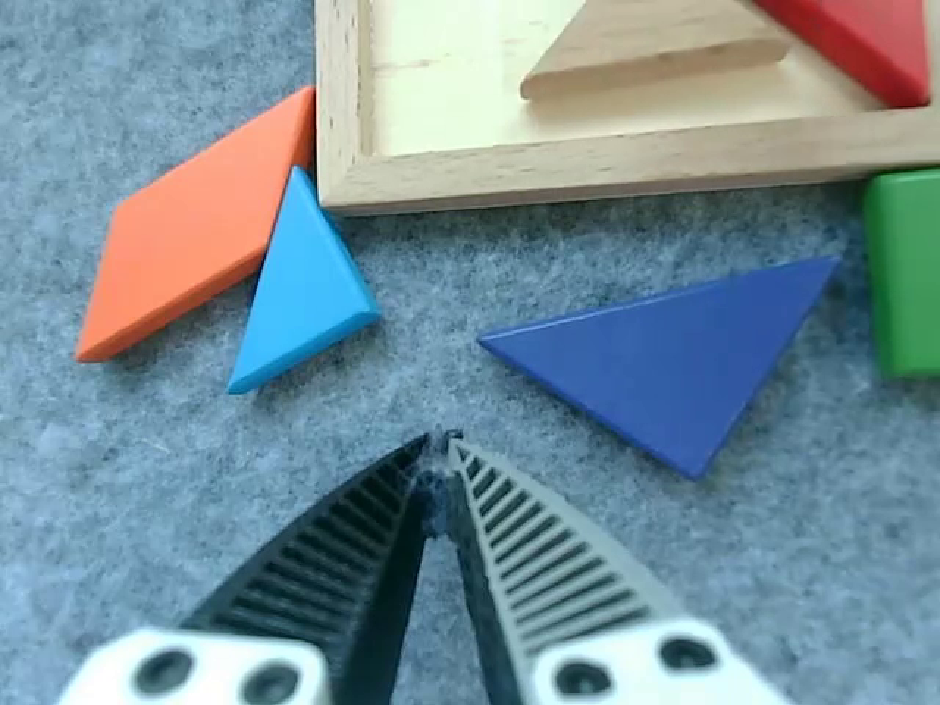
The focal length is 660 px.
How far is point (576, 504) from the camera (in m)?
0.13
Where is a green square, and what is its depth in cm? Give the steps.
Pixel: (902, 201)
Opposite edges: (901, 174), (901, 375)
Span in the image = 375 - 174 = 201 px
True span: about 3.5 cm
Depth = focal length * true span / span in the image = 660 * 3.5 / 201 = 11.5 cm
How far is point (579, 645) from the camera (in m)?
0.07
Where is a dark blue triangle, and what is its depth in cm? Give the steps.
Pixel: (667, 367)
Opposite edges: (657, 295), (699, 476)
Span in the image = sqrt((699 - 657)^2 + (476 - 295)^2) = 186 px
True span: about 3.3 cm
Depth = focal length * true span / span in the image = 660 * 3.3 / 186 = 11.7 cm
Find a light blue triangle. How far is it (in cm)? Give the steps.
Pixel: (315, 300)
Opposite edges: (261, 279), (379, 314)
Span in the image = sqrt((379 - 261)^2 + (314 - 279)^2) = 123 px
True span: about 2.5 cm
Depth = focal length * true span / span in the image = 660 * 2.5 / 123 = 13.4 cm
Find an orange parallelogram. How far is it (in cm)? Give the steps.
Pixel: (191, 234)
Opposite edges: (165, 176), (232, 283)
Span in the image = sqrt((232 - 165)^2 + (283 - 176)^2) = 126 px
True span: about 2.7 cm
Depth = focal length * true span / span in the image = 660 * 2.7 / 126 = 14.1 cm
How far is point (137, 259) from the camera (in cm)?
13.9
